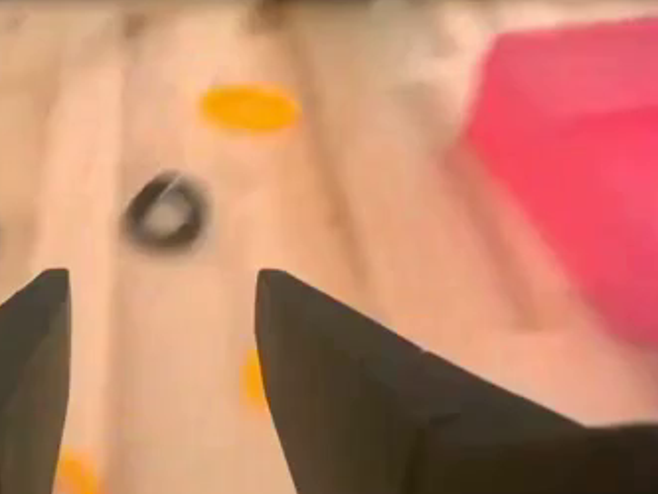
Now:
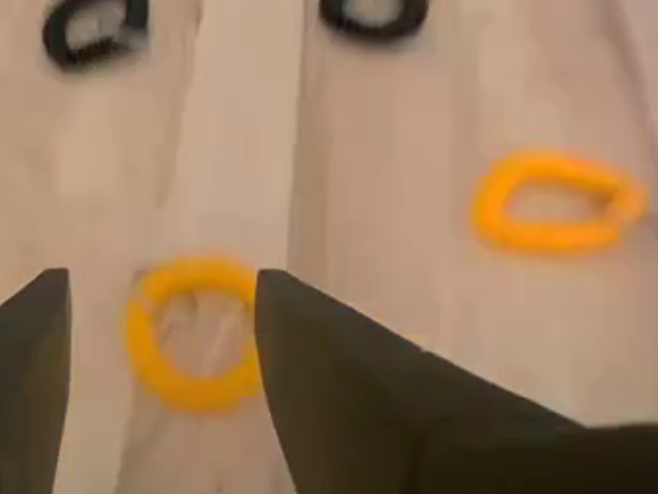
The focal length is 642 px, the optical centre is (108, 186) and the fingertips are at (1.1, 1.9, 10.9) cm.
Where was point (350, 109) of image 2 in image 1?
[151, 308]
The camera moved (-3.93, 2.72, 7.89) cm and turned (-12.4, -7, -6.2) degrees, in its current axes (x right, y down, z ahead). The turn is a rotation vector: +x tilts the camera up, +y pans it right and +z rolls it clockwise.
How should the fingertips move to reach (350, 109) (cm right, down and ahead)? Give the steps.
In image 1: (151, 308)
Lens distortion: small
Without the rotation = (151, 308) rotated by (12.4, 7, 6.2) degrees = (223, 177)
Shift in x = 223 - 350 = -127 px
Pixels from centre = 223 - 108 = 115 px
Depth = (focal length × move right - pixels from centre × move ahead) / shift = (642 × (-3.93) - 115 × 7.89) / (-127) = (-2523.06 - 907.35) / (-127) = -3430.41 / (-127) = 27.0 cm
Right of the camera = (x - centre x) × depth / focal length = (350 - 108) × 27.0 / 642 = 10.2 cm
Down from the camera = (y - centre y) × depth / focal length = (109 - 186) × 27.0 / 642 = -3.2 cm
From the fingertips = (right, down, depth) - fingertips = (10.2, -3.2, 27.0) - (1.1, 1.9, 10.9) = (9.1, -5.1, 16.1) cm
Would the fingertips close on that exact spot? no
